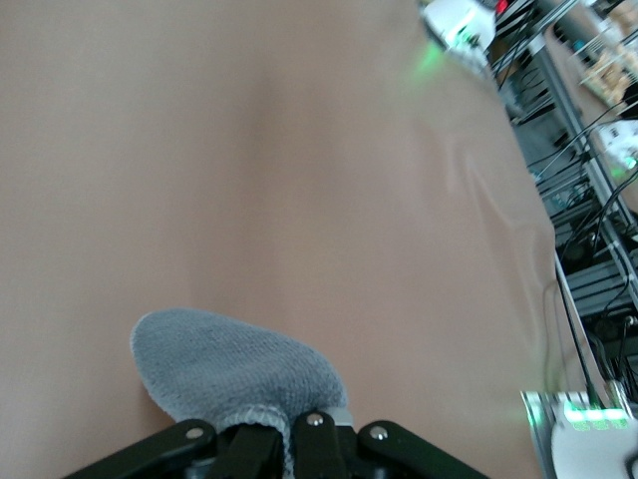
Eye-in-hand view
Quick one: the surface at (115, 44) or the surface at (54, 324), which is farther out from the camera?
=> The surface at (115, 44) is the more distant one.
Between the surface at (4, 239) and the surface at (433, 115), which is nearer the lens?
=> The surface at (4, 239) is closer.
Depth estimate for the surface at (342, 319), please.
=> Roughly 457 mm from the viewpoint.
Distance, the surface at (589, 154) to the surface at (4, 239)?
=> Roughly 1793 mm in a straight line.
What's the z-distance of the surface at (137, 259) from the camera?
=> I'd say 364 mm.
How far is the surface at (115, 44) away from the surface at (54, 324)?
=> About 345 mm.
